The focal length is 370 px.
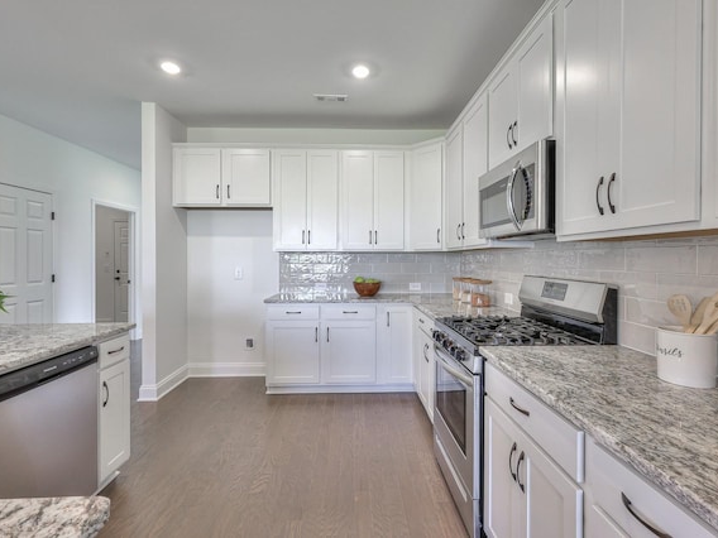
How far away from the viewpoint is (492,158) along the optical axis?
2308 millimetres

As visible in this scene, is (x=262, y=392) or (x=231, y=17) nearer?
(x=231, y=17)

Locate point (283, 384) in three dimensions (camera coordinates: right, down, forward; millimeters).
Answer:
(-700, 1081, 3474)

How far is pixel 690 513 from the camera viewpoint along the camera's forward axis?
2.02 feet

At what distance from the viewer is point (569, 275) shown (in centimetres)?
201

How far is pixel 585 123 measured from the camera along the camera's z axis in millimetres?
1368

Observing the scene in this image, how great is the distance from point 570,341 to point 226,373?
351cm

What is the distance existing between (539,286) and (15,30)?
11.9 feet

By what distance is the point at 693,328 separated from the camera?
3.67 ft

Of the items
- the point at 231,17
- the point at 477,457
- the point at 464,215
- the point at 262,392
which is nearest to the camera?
the point at 477,457

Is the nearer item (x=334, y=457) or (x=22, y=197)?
(x=334, y=457)

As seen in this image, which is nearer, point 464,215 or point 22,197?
point 464,215

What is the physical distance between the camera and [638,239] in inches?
56.5

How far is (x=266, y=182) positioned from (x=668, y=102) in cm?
329

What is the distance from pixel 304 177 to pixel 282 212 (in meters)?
0.42

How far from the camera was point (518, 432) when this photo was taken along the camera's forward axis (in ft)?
4.09

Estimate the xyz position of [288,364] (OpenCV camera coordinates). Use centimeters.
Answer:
(-65, 89, 346)

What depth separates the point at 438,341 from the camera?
2198 millimetres

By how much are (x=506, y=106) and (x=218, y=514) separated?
2678 mm

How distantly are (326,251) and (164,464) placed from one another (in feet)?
7.39

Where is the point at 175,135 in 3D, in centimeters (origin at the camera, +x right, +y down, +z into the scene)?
(-185, -135, 379)

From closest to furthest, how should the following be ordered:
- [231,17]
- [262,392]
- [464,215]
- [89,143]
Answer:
[231,17]
[464,215]
[262,392]
[89,143]

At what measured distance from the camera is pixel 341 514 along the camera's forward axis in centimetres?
187
